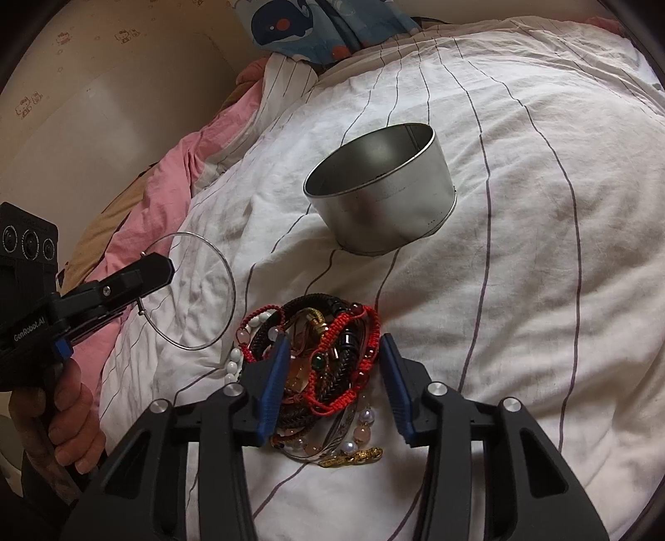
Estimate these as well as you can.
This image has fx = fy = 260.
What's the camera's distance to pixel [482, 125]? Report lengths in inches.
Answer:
6.9
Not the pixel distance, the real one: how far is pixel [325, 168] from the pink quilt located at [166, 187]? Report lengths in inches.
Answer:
14.6
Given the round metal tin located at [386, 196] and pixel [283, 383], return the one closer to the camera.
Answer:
pixel [283, 383]
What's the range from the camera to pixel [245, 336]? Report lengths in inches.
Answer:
6.7
